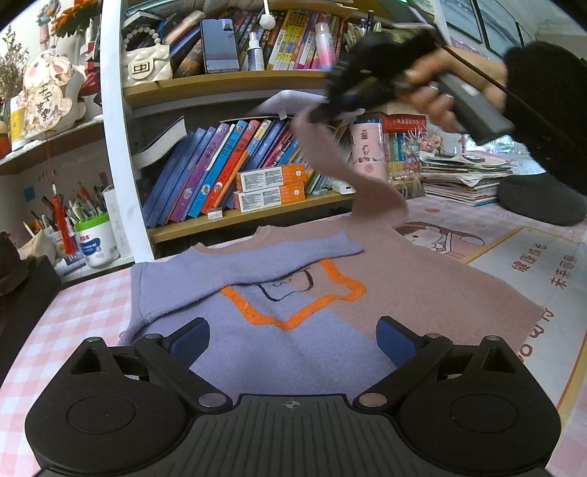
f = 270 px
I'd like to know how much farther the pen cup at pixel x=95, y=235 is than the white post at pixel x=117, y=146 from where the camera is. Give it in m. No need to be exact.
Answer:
0.07 m
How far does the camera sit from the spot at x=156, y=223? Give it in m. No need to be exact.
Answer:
0.53 m
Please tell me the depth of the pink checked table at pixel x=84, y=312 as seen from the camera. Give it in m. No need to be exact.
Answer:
0.30 m
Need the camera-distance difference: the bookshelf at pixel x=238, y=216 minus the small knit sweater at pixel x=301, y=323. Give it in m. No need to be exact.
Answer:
0.30 m
